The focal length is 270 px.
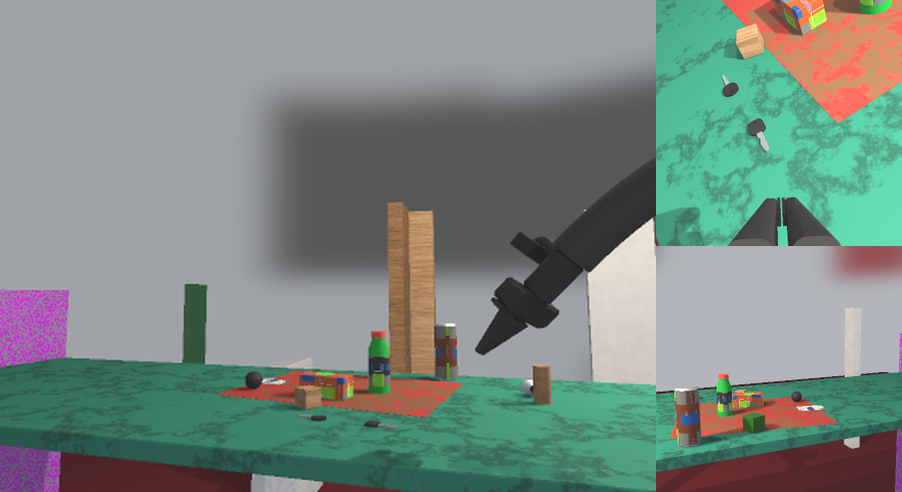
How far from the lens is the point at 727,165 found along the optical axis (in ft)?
1.07

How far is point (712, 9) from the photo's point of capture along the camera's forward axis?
58.5 cm

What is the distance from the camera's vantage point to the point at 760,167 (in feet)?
1.02

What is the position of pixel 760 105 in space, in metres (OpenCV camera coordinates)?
(-0.025, -0.024, 0.367)

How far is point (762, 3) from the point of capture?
528mm

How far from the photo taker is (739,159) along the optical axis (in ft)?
1.07

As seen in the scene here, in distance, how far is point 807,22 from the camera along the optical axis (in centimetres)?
41.5

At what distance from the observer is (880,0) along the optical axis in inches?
15.10

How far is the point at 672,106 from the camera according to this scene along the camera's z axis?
1.412ft

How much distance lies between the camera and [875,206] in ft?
0.80
